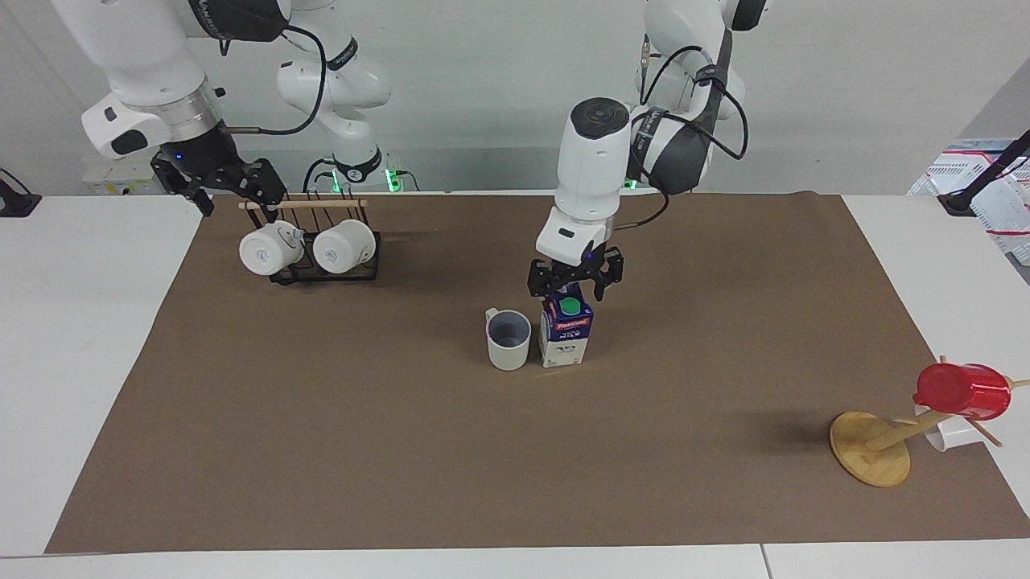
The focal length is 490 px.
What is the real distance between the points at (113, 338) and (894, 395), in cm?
153.5
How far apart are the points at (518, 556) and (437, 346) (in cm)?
40.6
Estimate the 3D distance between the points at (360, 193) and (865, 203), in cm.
130.9
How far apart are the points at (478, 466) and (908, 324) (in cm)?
95.0
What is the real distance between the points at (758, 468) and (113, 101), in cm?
104.0
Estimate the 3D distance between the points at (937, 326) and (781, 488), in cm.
55.7
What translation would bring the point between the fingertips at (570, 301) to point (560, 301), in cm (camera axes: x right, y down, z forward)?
-1.9, 0.1, -1.1
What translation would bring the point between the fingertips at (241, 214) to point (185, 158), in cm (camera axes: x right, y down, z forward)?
1.4, -4.3, -13.9
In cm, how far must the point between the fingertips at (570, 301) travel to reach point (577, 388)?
20.3
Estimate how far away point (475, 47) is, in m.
1.564
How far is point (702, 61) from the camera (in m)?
0.671
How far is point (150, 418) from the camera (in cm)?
88.8
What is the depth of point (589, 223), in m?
0.648
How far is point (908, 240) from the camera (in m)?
1.192
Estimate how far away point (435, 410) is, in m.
0.913
